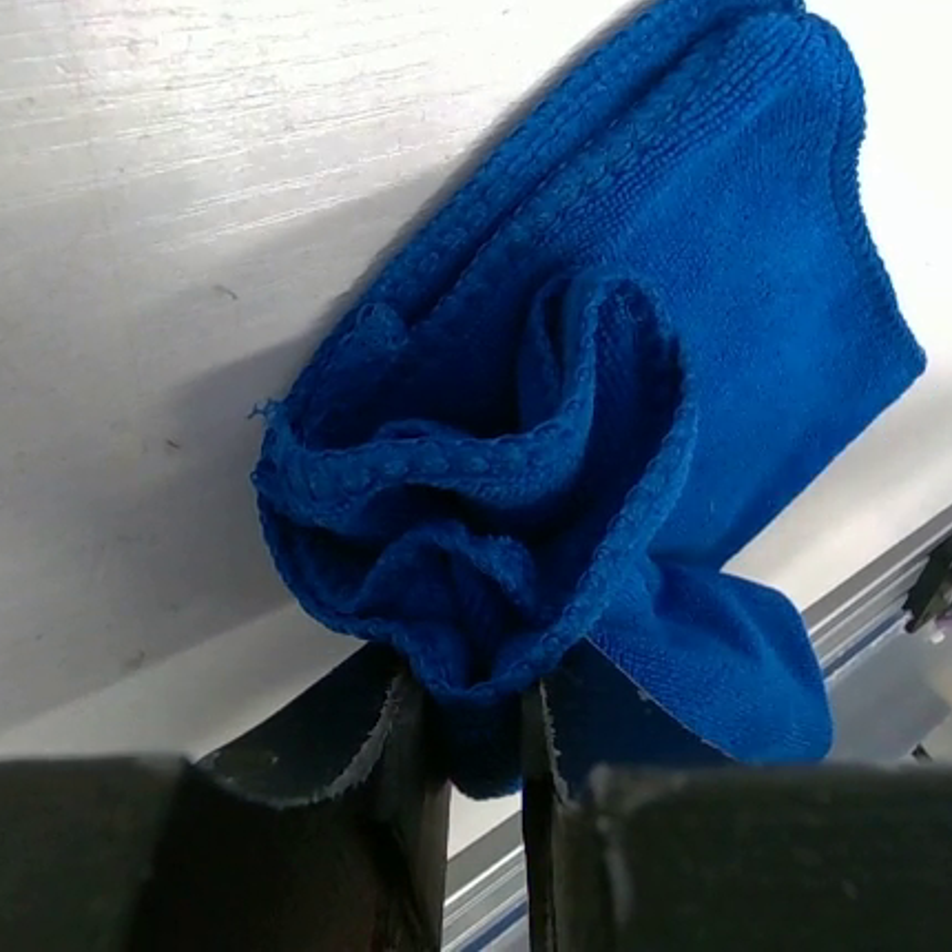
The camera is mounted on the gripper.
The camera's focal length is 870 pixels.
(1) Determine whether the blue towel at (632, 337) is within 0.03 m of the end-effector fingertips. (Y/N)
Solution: N
